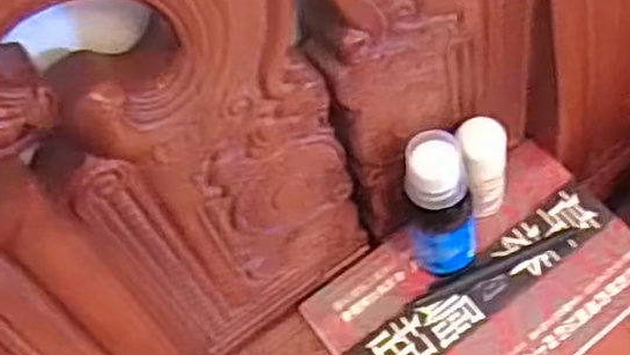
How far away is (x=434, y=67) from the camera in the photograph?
0.528 metres

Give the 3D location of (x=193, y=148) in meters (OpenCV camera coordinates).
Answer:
(-0.062, -0.015, 0.453)

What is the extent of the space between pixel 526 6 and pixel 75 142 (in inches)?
11.30

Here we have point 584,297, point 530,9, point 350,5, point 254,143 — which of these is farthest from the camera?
point 584,297

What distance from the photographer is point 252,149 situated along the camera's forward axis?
0.484m

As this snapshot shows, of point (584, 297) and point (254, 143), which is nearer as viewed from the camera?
point (254, 143)

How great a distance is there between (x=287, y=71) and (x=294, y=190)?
0.339 ft

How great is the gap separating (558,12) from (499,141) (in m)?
0.098

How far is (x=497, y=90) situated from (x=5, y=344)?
35.2 centimetres

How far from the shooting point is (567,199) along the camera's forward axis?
633mm

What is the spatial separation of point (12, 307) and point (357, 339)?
24.5 centimetres

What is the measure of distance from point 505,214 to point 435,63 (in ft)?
0.537

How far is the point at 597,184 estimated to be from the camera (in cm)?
75.1

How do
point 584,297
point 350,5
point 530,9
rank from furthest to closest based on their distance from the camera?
point 584,297 → point 530,9 → point 350,5

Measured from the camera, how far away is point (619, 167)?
76.5 cm

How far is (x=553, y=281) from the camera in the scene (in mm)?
602

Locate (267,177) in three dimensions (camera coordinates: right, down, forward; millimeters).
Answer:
(-27, 0, 511)

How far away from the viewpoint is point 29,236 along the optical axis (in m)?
0.424

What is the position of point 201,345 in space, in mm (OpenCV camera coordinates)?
(-77, 117, 595)

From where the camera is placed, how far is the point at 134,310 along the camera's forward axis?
506 millimetres

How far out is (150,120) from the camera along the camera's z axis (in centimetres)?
41.9

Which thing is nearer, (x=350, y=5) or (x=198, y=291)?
(x=350, y=5)
